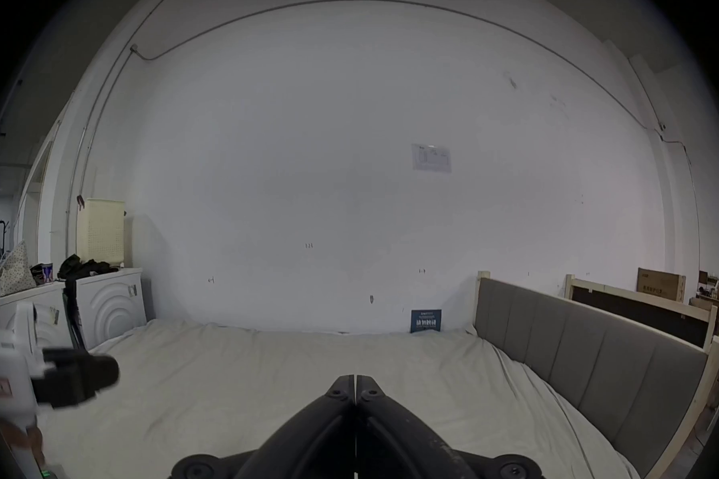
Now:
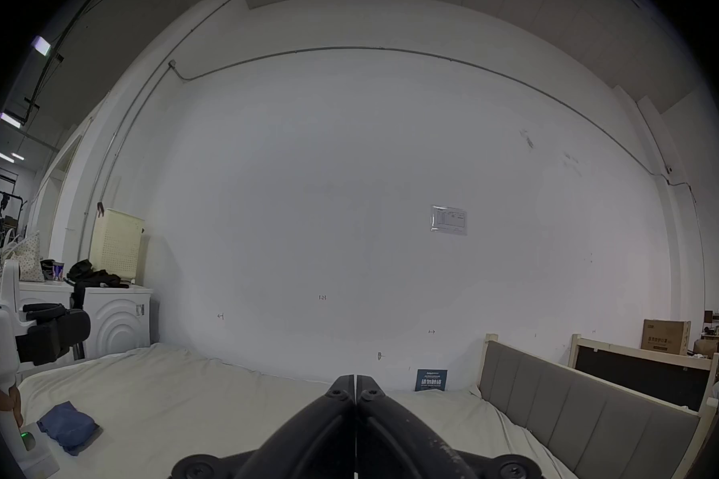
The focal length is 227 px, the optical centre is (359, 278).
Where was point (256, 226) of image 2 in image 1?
[236, 185]
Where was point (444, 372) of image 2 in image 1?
[438, 312]
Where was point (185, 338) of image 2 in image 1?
[180, 309]
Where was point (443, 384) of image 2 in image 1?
[438, 324]
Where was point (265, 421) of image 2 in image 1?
[261, 373]
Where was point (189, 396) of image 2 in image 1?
[186, 361]
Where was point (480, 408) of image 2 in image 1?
[477, 346]
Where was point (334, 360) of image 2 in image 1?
[327, 307]
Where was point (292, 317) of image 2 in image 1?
[280, 269]
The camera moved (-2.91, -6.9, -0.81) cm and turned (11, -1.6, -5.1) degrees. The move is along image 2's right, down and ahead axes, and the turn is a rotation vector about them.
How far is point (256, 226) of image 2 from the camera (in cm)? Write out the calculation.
Match in image 1: (236, 185)
Lens distortion: too large to triangulate
Depth ≈ 125.3 cm
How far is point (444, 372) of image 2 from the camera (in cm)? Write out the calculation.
Match in image 1: (438, 312)
Lens distortion: too large to triangulate
Depth ≈ 116.5 cm
